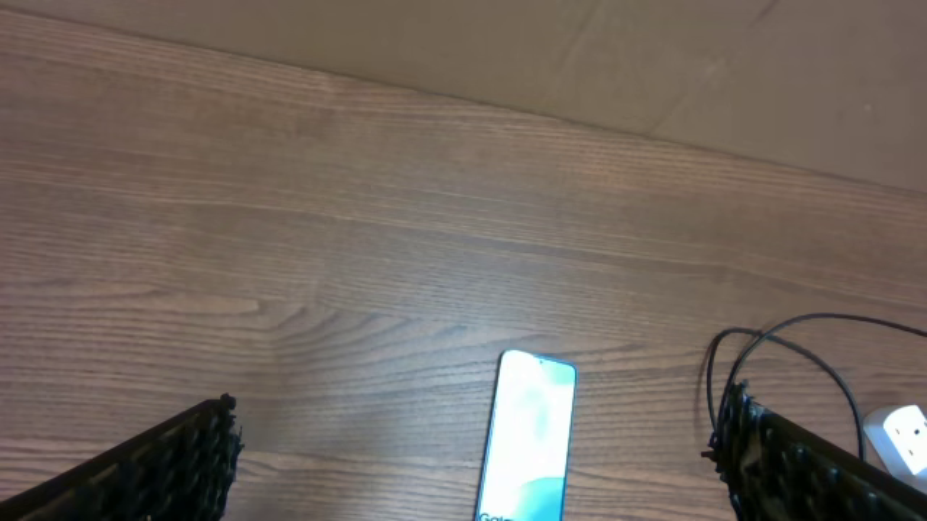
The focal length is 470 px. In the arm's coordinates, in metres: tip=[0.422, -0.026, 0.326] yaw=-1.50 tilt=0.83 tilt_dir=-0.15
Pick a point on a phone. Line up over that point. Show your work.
Phone: pixel (523, 486)
Going straight down, the gripper lands at: (367, 428)
Gap right in the image ≈ 0.136 m
Gap up in the image ≈ -0.047 m
Image right, in the arm's axes = (cos(yaw), sin(yaw)) = (cos(-1.50), sin(-1.50)) = (0.071, -0.997)
Image up, in the arm's axes = (-sin(yaw), cos(yaw)) = (0.997, 0.071)
Move = gap right * image right + gap up * image up = 0.136 * (0.071, -0.997) + (-0.047) * (0.997, 0.071) = (-0.037, -0.139) m
Target = tip + move = (0.422, -0.026) + (-0.037, -0.139) = (0.385, -0.165) m
Length of the move = sqrt((-0.037)^2 + (-0.139)^2) = 0.144 m
Already lined up (within 0.02 m)? 0.144 >= 0.02, so no
